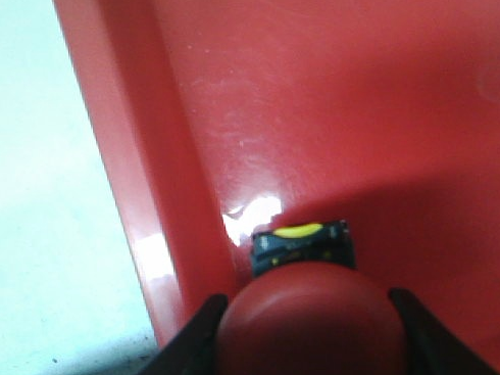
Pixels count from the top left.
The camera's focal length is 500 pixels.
**fingertips to the red tray located at (444, 106) under 20 cm?**
yes

